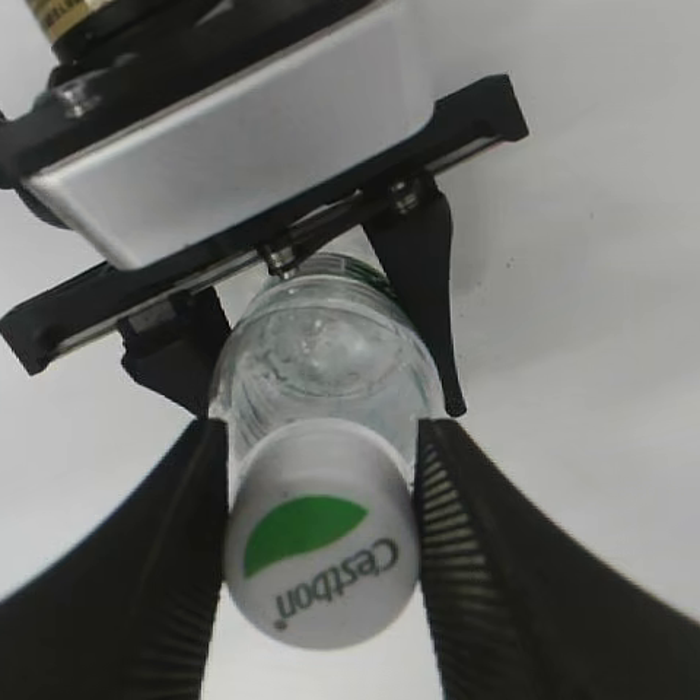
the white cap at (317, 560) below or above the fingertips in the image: below
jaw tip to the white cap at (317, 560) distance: 1.0 inches
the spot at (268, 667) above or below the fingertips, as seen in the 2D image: below
